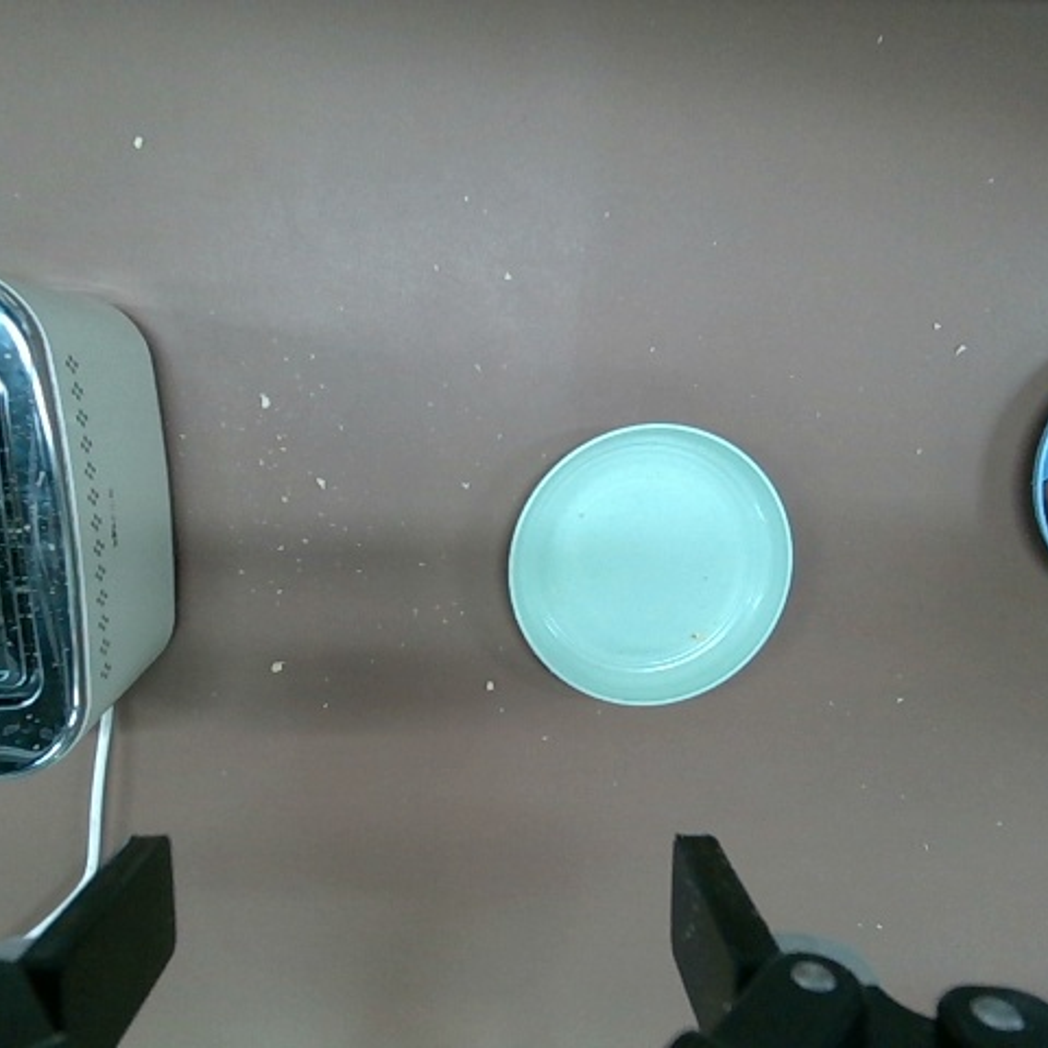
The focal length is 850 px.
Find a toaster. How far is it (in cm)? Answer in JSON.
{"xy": [3, 398], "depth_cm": 38.0}
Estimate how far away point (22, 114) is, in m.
0.52
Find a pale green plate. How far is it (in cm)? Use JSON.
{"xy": [653, 540], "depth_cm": 59.8}
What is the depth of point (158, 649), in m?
0.55
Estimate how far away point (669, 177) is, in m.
0.56
